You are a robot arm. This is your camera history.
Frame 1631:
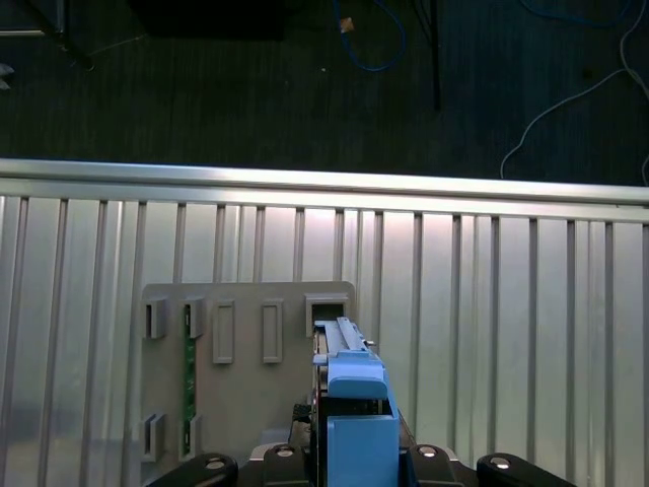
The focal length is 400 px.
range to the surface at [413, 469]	9.9 centimeters
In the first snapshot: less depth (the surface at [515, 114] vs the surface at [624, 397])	The surface at [624, 397]
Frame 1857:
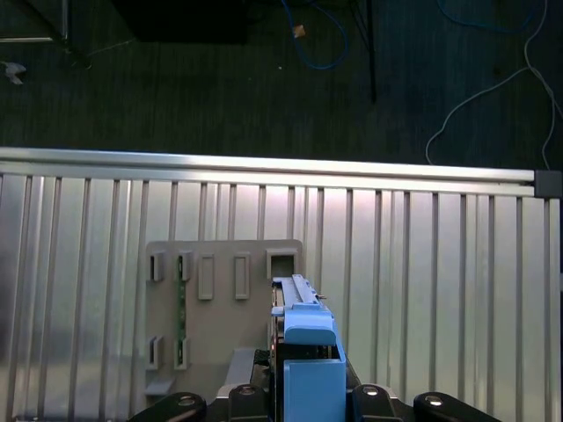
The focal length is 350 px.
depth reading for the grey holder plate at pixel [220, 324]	45.2 centimeters
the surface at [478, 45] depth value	135.7 centimeters
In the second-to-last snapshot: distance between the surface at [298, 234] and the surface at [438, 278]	14.7 centimeters
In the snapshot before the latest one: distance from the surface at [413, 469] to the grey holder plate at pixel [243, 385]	31.1 centimeters
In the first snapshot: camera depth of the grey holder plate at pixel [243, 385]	38.4 centimeters
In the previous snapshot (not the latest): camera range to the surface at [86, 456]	38.5 centimeters
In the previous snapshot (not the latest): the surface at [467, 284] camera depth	40.5 centimeters
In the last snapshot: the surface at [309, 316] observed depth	11.5 centimeters
